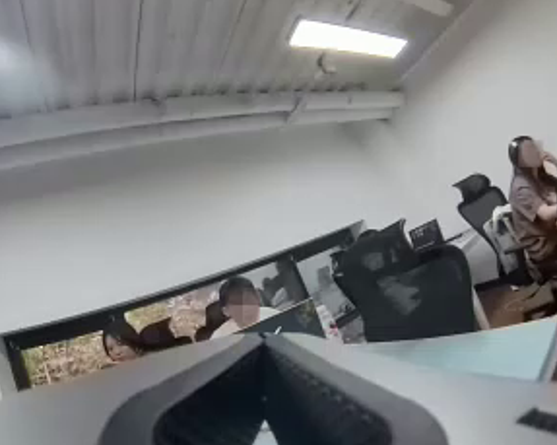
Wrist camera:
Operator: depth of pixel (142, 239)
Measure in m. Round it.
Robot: Depth: 2.08 metres.
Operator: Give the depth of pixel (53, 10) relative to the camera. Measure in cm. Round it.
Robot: That's 111 centimetres.
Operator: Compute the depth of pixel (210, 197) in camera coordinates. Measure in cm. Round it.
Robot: The depth is 248 centimetres.
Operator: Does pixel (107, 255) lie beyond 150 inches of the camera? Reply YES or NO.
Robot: NO
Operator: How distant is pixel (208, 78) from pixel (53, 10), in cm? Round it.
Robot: About 136 centimetres, straight-line.
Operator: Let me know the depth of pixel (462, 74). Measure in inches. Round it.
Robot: 105 inches, roughly.
